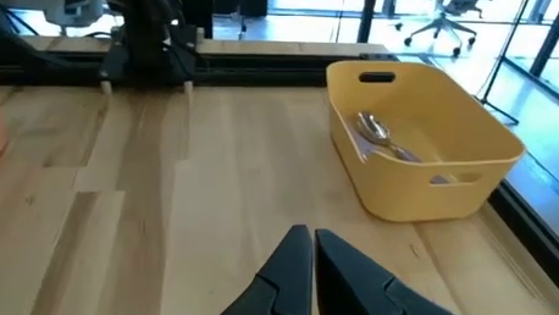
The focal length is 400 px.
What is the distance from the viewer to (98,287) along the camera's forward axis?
0.290 m

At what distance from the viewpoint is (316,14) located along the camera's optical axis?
11.366ft

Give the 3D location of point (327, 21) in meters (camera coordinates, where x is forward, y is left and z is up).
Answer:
(3.491, -0.421, 1.184)

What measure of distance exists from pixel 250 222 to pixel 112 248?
11.7 centimetres

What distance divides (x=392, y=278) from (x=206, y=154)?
1.240 feet

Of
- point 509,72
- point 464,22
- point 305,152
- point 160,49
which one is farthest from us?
point 464,22

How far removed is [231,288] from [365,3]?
255.2cm

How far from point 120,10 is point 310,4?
3175 millimetres

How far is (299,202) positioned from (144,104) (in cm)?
26.0

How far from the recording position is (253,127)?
0.488 m

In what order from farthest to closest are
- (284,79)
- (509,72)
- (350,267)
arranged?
1. (509,72)
2. (284,79)
3. (350,267)

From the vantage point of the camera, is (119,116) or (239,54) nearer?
(119,116)

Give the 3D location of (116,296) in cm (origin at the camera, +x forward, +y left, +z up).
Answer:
(28.5, 11.9, -10.2)

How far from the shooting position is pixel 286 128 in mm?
491

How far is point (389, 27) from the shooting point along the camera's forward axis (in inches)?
134.43

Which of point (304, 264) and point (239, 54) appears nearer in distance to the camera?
point (304, 264)

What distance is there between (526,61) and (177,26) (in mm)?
3408

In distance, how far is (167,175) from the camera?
0.401m

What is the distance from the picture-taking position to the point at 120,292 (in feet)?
0.946

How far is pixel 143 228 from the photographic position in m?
0.340

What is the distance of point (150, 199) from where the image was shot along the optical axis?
0.371 m

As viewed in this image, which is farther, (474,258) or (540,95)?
(540,95)

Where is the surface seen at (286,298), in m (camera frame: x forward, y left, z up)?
(0.064, -0.001, -0.023)
